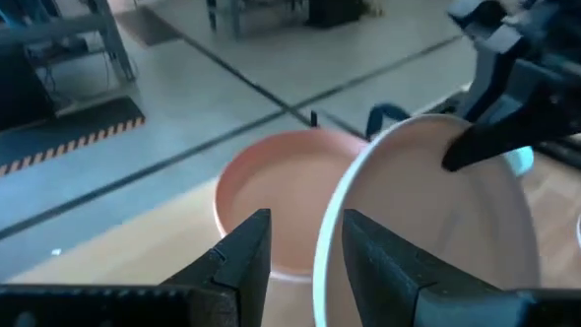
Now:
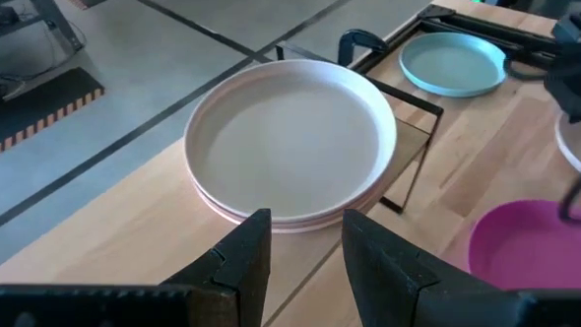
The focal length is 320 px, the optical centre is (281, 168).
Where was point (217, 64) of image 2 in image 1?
[250, 112]
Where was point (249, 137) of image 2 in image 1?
[274, 192]
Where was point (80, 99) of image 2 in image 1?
[121, 125]
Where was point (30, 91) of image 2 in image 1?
[79, 110]
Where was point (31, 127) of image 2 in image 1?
[72, 143]
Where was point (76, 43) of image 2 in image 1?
[129, 75]
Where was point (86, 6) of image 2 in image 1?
[147, 45]
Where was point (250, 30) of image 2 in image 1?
[288, 85]
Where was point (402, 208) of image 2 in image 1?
hidden
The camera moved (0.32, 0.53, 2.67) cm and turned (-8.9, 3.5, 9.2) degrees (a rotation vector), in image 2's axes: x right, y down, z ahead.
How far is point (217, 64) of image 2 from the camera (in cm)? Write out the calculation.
Same point in image 1: (250, 112)
Lens distortion: small
With the camera's turn undone = (250, 112) rotated by (8.9, -3.5, -9.2) degrees = (215, 66)
Disparity in x = 215 − 217 = -2 px, too small to triangulate
Depth ≈ 224.7 cm
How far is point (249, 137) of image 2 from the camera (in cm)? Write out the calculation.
Same point in image 1: (274, 192)
Lens distortion: small
With the camera's turn undone = (274, 192) rotated by (8.9, -3.5, -9.2) degrees = (254, 145)
Disparity in y = 145 − 137 = 8 px, too small to triangulate
Depth ≈ 31.9 cm
